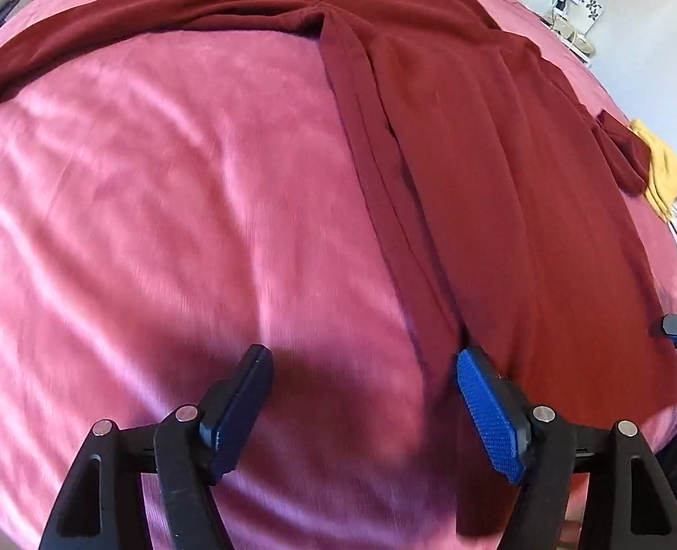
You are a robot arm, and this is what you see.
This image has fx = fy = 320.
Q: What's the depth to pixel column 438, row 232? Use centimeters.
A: 13.2cm from the camera.
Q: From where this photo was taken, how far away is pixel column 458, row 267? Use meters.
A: That's 0.127m.
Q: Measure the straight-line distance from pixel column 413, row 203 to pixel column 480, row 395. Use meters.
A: Around 0.089m, point to point.
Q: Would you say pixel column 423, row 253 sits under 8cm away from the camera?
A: No.
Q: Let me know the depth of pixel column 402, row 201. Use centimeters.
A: About 14.2cm.
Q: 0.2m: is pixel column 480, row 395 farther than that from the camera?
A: No.
